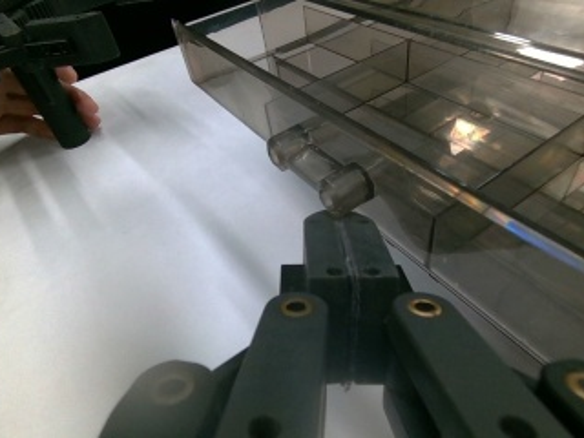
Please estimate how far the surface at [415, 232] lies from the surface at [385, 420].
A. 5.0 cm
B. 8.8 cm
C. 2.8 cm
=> B. 8.8 cm
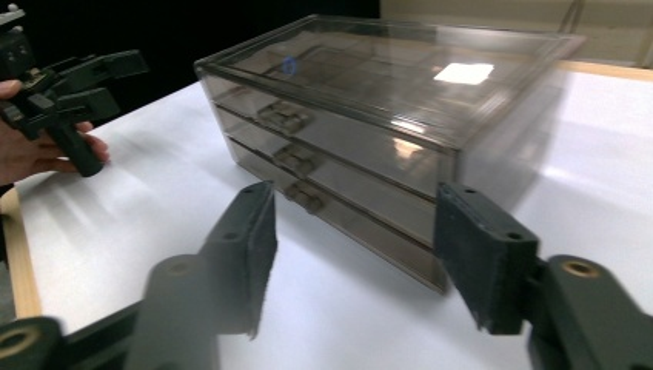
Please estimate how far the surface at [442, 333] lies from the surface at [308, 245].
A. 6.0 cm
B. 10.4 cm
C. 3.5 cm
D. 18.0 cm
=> B. 10.4 cm
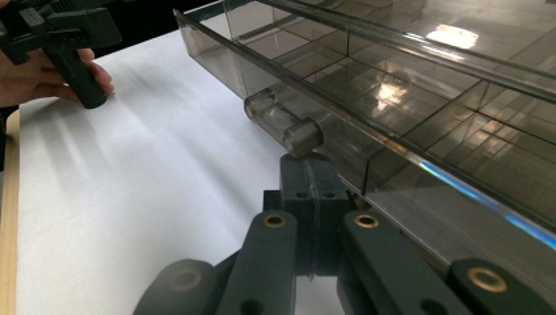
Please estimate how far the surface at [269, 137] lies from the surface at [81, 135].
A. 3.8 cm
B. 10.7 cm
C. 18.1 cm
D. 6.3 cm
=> C. 18.1 cm
